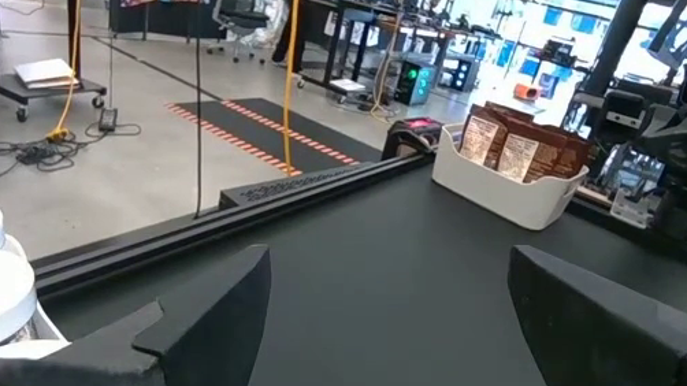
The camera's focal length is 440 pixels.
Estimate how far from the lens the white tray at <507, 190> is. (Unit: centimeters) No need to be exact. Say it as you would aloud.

fifty-nine centimetres

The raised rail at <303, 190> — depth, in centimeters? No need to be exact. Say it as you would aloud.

fifty-one centimetres

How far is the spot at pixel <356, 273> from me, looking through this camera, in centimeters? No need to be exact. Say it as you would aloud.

forty-one centimetres

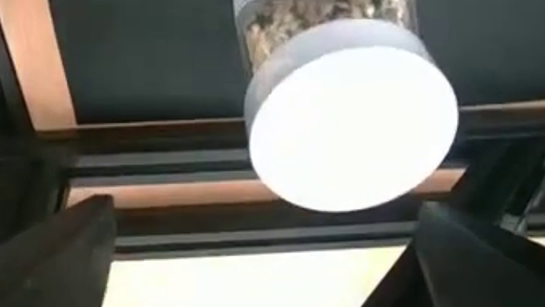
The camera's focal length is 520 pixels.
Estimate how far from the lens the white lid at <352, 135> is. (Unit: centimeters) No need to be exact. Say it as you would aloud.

eleven centimetres

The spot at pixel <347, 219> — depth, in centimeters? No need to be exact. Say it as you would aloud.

twenty-six centimetres

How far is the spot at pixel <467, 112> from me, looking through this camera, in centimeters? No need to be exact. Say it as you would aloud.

twenty-four centimetres

